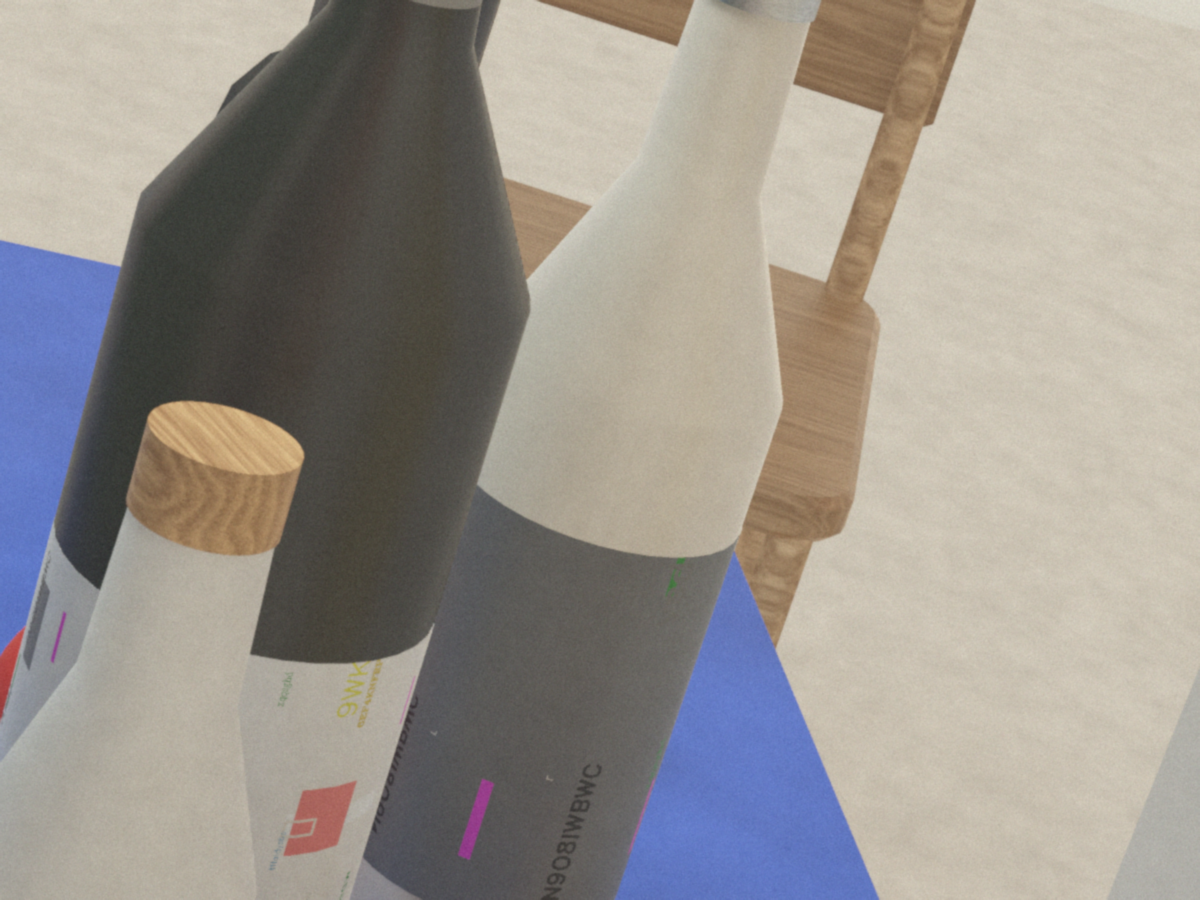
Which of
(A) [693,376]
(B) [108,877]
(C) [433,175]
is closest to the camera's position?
(B) [108,877]

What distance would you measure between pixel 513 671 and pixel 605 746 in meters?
0.03

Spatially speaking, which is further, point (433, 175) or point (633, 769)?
point (633, 769)

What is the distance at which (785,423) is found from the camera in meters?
2.22

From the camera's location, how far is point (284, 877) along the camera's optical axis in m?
0.80

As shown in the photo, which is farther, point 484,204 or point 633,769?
point 633,769

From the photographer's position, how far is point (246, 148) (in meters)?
0.75

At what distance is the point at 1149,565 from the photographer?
11.504ft

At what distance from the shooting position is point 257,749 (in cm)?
78.1

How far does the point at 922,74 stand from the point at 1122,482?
136.2cm

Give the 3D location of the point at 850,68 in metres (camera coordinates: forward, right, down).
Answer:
(2.427, 0.168, -0.256)

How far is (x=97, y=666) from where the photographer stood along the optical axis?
2.242ft

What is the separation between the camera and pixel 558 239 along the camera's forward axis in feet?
7.91

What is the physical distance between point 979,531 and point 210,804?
2.80m

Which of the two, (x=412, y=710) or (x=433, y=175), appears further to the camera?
(x=412, y=710)

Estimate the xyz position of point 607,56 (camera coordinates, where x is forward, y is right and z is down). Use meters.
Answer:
(4.597, 0.010, -0.501)

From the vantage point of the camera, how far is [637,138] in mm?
4307

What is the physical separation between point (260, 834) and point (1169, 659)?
258.2 cm

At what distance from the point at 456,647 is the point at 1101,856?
203.3 centimetres

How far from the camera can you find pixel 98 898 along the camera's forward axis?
683 millimetres

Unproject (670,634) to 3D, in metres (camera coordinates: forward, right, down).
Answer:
(0.912, 0.018, 0.047)

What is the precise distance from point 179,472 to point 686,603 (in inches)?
10.53

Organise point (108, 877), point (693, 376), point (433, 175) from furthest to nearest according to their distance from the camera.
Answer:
1. point (693, 376)
2. point (433, 175)
3. point (108, 877)
